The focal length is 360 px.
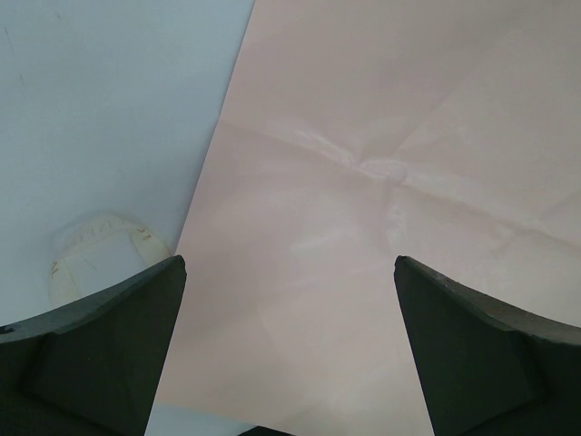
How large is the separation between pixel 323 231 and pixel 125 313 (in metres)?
0.251

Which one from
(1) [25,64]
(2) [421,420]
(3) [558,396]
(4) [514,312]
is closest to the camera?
(3) [558,396]

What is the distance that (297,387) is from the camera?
347mm

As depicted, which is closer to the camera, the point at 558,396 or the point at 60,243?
the point at 558,396

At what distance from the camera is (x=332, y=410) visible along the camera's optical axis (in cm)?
35.2

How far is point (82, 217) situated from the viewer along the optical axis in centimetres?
31.3

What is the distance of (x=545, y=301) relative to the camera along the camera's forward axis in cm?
37.2

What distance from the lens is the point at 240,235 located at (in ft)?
1.074

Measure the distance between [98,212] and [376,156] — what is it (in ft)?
0.847

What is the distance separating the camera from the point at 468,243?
35.7 centimetres

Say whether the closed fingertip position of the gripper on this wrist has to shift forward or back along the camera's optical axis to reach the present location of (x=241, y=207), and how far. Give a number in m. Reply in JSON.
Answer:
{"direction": "forward", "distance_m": 0.176}

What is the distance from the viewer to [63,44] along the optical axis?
297 millimetres

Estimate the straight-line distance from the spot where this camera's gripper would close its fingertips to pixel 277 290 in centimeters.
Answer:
19.2

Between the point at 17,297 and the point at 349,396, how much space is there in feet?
1.059

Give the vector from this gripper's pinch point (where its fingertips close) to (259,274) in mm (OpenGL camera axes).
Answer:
(-30, -30, -183)

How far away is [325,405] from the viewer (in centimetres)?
35.1

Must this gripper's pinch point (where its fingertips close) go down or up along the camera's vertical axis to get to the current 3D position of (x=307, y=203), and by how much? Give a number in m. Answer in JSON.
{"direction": "up", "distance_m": 0.036}

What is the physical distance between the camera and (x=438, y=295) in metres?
0.104

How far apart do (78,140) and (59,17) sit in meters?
0.101

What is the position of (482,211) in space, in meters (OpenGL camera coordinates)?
(0.190, 0.013, -0.355)

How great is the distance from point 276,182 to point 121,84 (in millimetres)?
158

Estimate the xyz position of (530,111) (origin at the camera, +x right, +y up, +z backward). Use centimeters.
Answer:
(23.8, 11.3, -35.3)

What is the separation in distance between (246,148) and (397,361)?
25.6 cm

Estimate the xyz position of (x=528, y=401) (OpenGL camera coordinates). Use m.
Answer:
(0.044, -0.033, -0.065)

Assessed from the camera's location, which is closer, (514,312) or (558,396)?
(558,396)

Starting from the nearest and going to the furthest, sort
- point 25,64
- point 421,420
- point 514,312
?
point 514,312, point 25,64, point 421,420
